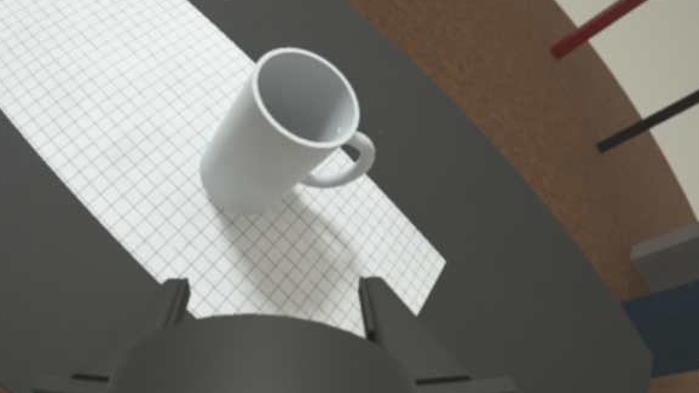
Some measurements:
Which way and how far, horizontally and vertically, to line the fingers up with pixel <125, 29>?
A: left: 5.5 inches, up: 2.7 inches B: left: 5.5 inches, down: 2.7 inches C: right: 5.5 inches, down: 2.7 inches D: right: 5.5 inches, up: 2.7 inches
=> A
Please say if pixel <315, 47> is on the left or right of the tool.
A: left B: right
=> B
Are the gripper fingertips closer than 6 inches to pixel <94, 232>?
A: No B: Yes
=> A
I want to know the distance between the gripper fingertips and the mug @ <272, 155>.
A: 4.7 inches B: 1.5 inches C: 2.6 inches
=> A
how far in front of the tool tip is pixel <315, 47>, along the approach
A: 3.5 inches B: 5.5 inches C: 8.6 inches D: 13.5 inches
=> D
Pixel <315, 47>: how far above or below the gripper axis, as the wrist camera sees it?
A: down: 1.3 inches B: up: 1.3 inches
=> B
